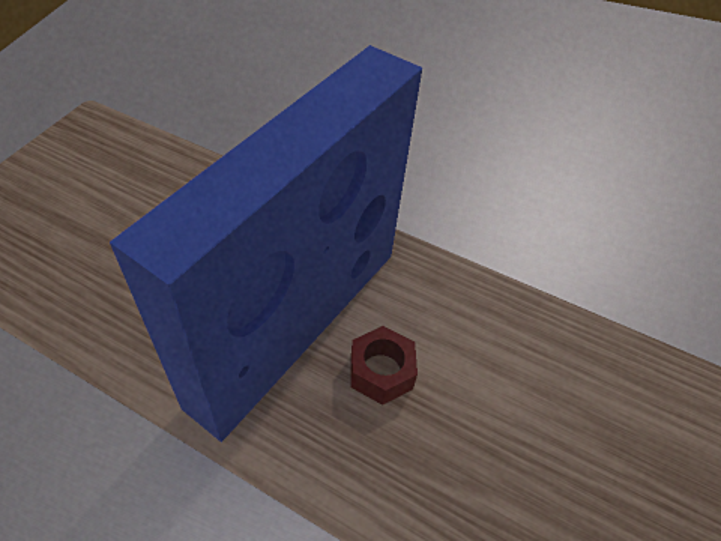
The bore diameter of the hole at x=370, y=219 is 0.03 meters.
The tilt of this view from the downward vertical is 38°.
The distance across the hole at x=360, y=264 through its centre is 0.02 meters.
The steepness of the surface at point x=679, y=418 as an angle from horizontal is 0°.
